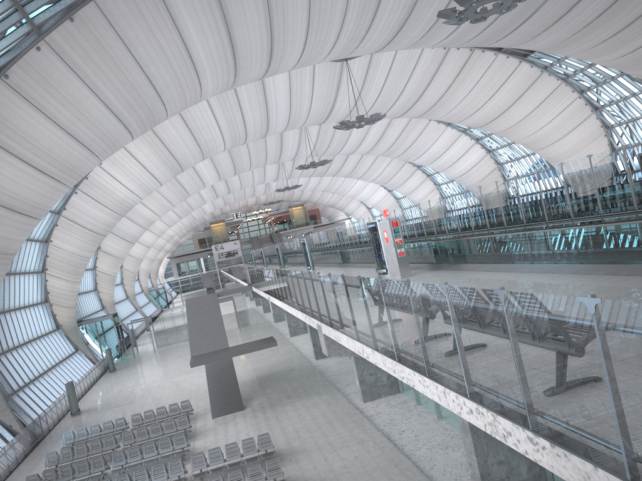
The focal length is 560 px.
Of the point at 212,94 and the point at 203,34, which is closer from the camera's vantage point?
the point at 203,34

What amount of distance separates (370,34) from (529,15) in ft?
30.1

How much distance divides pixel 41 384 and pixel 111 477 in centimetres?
1617

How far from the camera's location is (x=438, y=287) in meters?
5.12

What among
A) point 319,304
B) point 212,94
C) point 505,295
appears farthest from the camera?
point 212,94

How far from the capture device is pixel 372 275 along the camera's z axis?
19937 mm

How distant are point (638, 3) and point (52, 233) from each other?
39.8 m

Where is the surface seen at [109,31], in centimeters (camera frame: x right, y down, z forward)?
(-835, -828, 2194)

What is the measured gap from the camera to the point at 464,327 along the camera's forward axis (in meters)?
4.76

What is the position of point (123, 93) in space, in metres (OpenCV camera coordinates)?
(-8.78, -6.55, 24.76)

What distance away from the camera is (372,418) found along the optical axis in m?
20.1

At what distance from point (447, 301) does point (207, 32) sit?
22.7 meters

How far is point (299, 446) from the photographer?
18.7 m

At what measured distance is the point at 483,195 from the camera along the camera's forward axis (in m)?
16.5

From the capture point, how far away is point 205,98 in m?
31.3

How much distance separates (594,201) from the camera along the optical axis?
1193cm

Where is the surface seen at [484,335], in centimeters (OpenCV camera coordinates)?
(130, 76, 443)

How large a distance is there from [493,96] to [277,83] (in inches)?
767

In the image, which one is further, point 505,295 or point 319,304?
point 319,304

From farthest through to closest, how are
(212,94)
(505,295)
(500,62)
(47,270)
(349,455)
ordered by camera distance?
(500,62), (47,270), (212,94), (349,455), (505,295)

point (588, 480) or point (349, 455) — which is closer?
point (588, 480)

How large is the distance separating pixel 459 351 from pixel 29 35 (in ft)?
69.6

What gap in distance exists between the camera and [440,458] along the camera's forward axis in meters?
15.6
